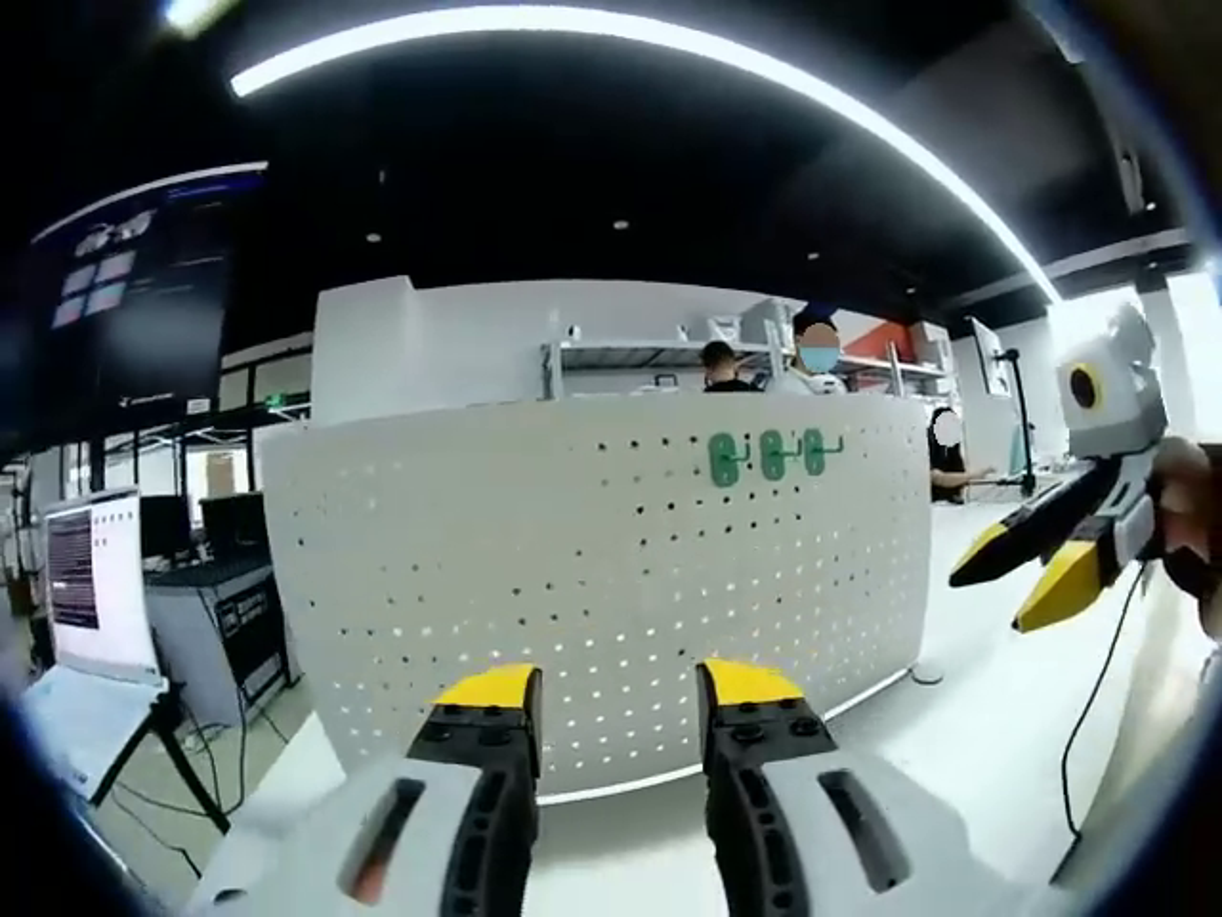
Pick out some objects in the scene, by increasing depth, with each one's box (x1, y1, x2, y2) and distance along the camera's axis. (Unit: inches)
- white pegboard: [265, 395, 930, 795]; 12.1 in
- green hook: [708, 432, 750, 487]; 13.1 in
- green hook: [760, 430, 804, 481]; 13.6 in
- green hook: [802, 428, 844, 476]; 14.0 in
- metal shelf: [559, 340, 768, 373]; 99.9 in
- metal shelf: [836, 355, 945, 378]; 112.5 in

